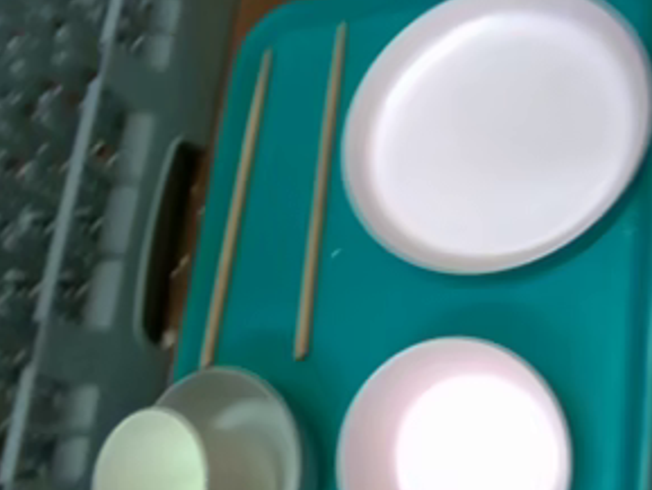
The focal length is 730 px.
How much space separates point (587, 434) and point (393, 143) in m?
0.215

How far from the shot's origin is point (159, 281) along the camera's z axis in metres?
0.526

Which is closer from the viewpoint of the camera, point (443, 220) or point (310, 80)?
point (443, 220)

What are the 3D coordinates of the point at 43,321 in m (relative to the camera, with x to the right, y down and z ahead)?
(-0.166, 0.046, 0.444)

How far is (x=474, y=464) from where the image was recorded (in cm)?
37.4

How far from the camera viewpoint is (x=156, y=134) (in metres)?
0.529

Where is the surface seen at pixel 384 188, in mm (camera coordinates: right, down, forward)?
(37, -35, 464)

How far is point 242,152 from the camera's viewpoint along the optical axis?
54.0 centimetres

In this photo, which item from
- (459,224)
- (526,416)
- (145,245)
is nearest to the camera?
(526,416)

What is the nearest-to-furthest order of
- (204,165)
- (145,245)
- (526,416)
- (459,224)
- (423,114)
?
(526,416)
(459,224)
(423,114)
(145,245)
(204,165)

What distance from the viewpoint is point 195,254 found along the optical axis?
540mm

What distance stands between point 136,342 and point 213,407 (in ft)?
0.283

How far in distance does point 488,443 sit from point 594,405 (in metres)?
0.059

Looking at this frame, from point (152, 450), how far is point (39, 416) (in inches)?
3.61

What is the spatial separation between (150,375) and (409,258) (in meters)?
0.206

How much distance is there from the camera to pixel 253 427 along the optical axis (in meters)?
0.425

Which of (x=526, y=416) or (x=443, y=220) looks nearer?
(x=526, y=416)

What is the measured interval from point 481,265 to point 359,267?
0.284ft

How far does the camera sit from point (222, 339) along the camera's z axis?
0.498 m

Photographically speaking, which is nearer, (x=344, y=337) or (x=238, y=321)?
(x=344, y=337)

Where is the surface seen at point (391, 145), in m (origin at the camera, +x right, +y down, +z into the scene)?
(0.042, -0.063, 0.472)

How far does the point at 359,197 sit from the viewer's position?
0.456 m

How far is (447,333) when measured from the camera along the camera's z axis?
42.0 centimetres
